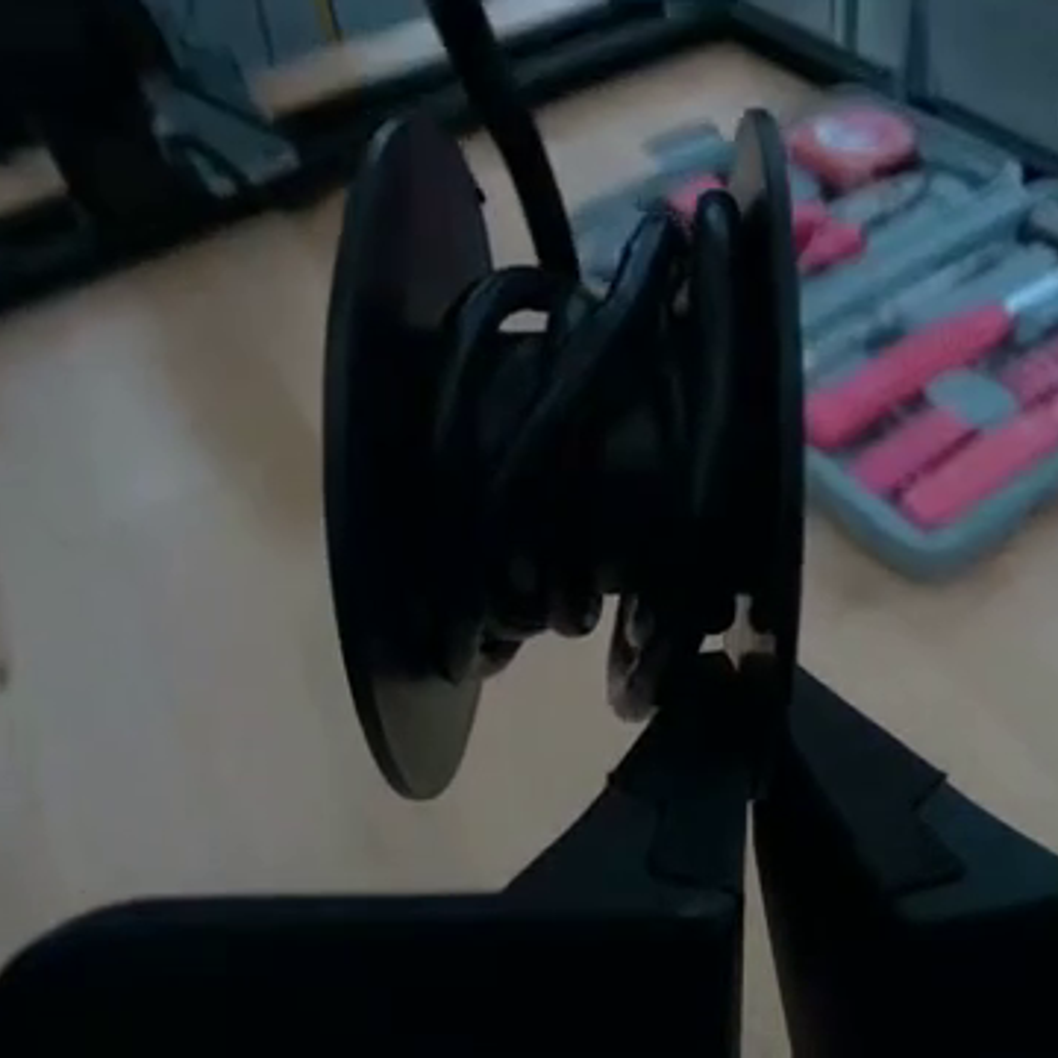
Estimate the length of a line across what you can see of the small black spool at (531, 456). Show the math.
True size ~ 4.6 cm
Endpoints: (327, 460), (800, 451)
Size in pixels = sqrt((800 - 327)**2 + (460 - 451)**2) = 473 px
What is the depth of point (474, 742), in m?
0.299
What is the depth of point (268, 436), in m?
0.404
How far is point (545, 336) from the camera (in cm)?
11.0
